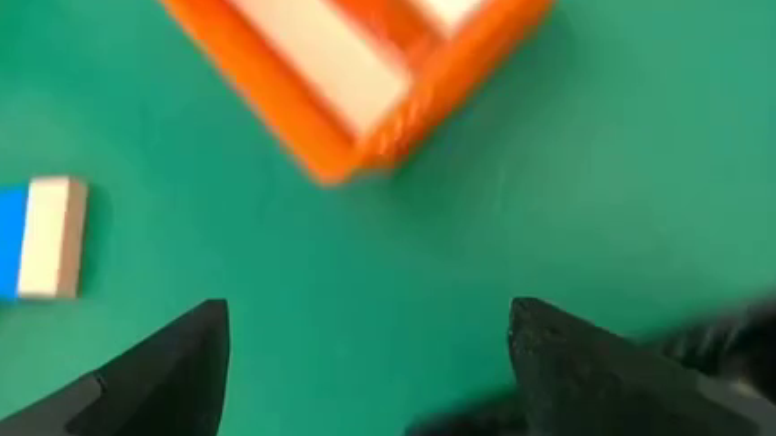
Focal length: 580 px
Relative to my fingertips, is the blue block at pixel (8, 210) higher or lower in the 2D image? The blue block at pixel (8, 210) is higher in the 2D image.
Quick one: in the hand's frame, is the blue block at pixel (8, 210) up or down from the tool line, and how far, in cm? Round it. Move the gripper 5 cm down.
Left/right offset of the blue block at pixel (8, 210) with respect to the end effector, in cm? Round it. Estimate: 17 cm to the left.
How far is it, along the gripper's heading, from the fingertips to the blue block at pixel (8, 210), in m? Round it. Approximately 0.20 m.
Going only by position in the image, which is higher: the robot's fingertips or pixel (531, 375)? In the image, the robot's fingertips appear higher than pixel (531, 375).
